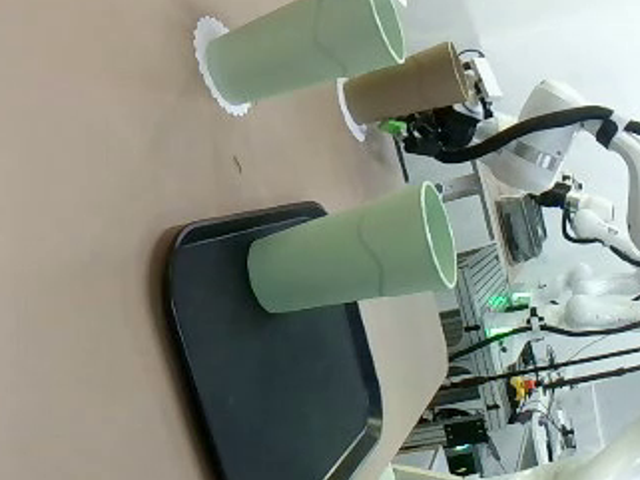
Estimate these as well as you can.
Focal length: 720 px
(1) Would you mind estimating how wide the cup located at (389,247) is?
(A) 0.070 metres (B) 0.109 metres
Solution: A
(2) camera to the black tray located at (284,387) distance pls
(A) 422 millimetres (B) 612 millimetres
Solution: B
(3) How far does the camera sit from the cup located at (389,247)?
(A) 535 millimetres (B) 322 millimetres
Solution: A
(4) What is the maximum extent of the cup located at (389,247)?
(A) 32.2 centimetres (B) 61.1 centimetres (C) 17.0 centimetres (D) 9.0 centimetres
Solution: C
